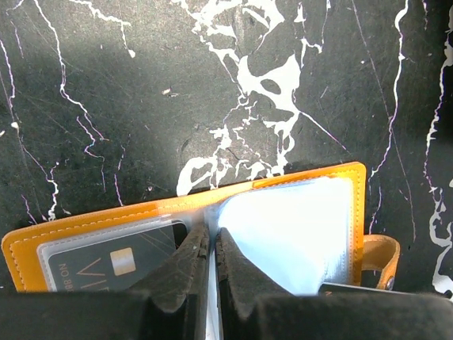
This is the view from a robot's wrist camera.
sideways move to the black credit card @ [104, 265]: 4.3 centimetres to the left.
